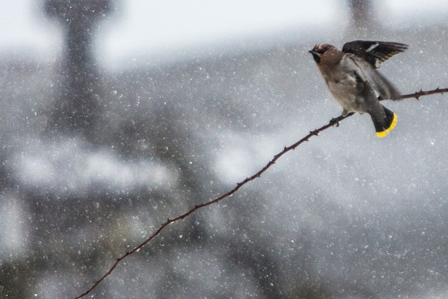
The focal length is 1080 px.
(1) What distance is point (188,281) from the camera at? (in centimetres)
Solution: 216 cm
(2) What is the depth value of the brown and grey bird at (359,78)? (in centimetres)
Solution: 171 cm
(3) How far away from the viewer does point (438,0) sit? (in centimetres)
Solution: 213 cm
(4) I'd like the distance from the camera to point (218,121). (in centimetres)
Solution: 219 cm
(5) Is the gap between the camera and point (33,109) smaller than 500 cm? Return a boolean.
Solution: true
(6) Give the 3D distance separating the brown and grey bird at (359,78) and point (438,0). (in centimetres)
Solution: 53 cm
